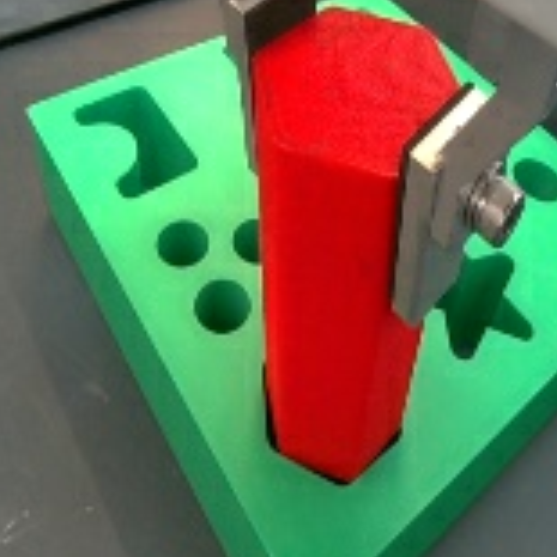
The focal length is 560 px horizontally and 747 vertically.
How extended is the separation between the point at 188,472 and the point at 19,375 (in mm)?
91

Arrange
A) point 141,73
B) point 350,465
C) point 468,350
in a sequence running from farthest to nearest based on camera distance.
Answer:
point 141,73 > point 468,350 > point 350,465

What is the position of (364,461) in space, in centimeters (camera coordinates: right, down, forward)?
(2.8, 4.5, 18.0)

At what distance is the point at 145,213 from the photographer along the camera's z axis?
249mm

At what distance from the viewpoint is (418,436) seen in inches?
7.67

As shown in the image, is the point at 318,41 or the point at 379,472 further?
the point at 379,472

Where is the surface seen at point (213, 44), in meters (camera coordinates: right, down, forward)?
(-0.036, -0.099, 0.327)

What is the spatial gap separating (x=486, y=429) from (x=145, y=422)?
0.476 feet

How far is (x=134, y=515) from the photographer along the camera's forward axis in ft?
0.74

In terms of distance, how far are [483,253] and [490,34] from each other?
0.16m

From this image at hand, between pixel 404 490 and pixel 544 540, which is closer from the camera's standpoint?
pixel 404 490

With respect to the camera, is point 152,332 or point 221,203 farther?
point 221,203

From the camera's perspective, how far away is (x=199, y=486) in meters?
0.22

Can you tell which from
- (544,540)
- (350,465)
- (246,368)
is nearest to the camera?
(350,465)

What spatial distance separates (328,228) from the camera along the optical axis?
0.420ft

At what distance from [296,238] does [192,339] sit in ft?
0.30

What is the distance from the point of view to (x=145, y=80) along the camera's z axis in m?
0.30

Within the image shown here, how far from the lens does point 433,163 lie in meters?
0.11

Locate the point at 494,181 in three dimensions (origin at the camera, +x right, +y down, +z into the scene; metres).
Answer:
(0.042, -0.014, 0.107)

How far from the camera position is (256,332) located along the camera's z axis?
21.6 cm

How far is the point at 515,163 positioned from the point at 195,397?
196mm

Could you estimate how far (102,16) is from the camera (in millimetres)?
437
